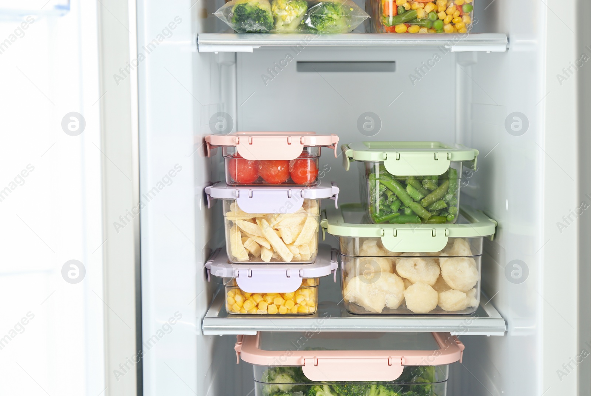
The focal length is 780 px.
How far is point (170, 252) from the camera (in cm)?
72.1
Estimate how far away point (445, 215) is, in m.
0.779
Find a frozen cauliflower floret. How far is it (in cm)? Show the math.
Pixel: (376, 292)
Edge pixels: (342, 292), (403, 291)
Size in pixels = √((403 − 342)² + (292 − 291)²) = 61 px
True size ≈ 6.0 cm
Distance from the camera = focal length × true size ÷ size in pixels = 780 × 6.0 ÷ 61 = 76.7 cm
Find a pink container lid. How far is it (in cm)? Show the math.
Pixel: (349, 353)
Edge pixels: (236, 351), (461, 353)
Size in pixels = √((461 − 236)² + (353 − 351)²) = 225 px
True size ≈ 22.6 cm
Distance from the camera = focal length × true size ÷ size in pixels = 780 × 22.6 ÷ 225 = 78.3 cm
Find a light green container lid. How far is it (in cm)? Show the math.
Pixel: (405, 232)
Edge pixels: (320, 226), (494, 233)
Size in pixels = √((494 − 320)² + (233 − 226)²) = 174 px
True size ≈ 16.9 cm
Distance from the camera = focal length × true size ÷ size in pixels = 780 × 16.9 ÷ 174 = 75.8 cm
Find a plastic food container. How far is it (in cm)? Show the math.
Pixel: (410, 263)
Edge pixels: (341, 259), (480, 267)
Size in pixels = √((480 − 341)² + (267 − 259)²) = 139 px
True size ≈ 13.6 cm
Distance from the camera = focal length × true size ÷ size in pixels = 780 × 13.6 ÷ 139 = 76.3 cm
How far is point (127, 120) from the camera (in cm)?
68.7
